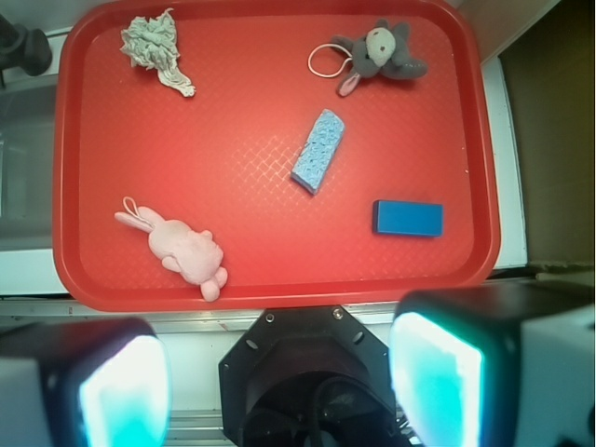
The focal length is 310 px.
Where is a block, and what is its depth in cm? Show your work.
Position in the image: (309, 171)
Endpoints: (302, 185), (336, 115)
Size in the image = √((336 - 302)² + (185 - 115)²) = 78 px
Actual size ≈ 6.8 cm
Depth = focal length × actual size / size in the image = 310 × 6.8 / 78 = 27.0 cm
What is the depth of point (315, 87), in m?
0.285
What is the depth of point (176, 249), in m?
0.243
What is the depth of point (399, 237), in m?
0.281
